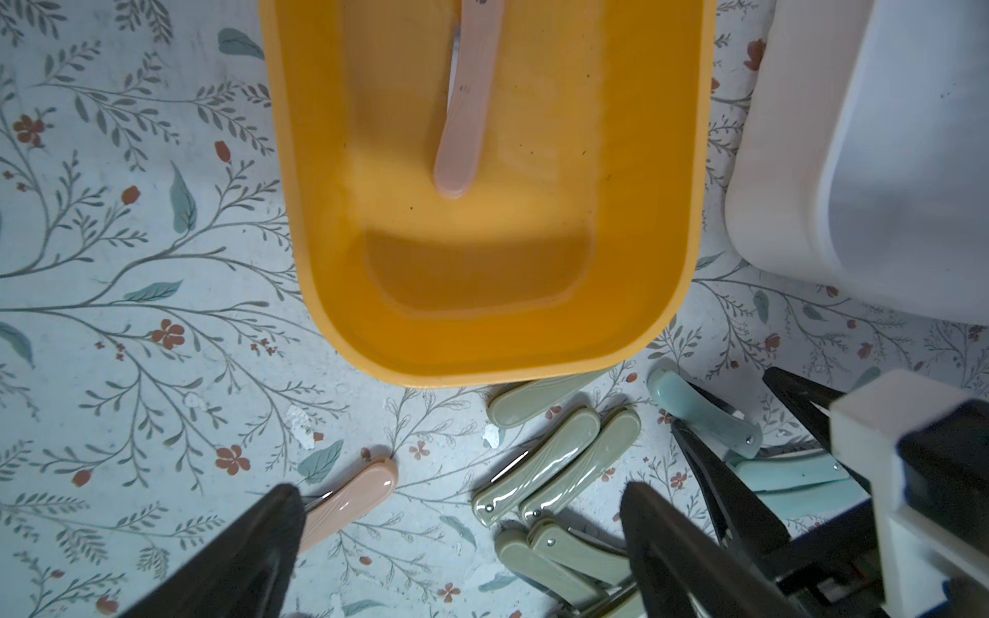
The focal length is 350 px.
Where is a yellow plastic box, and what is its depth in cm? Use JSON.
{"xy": [527, 279], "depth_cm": 20.2}
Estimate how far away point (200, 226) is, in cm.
18.3
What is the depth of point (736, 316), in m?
0.222
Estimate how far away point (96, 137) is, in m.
0.170
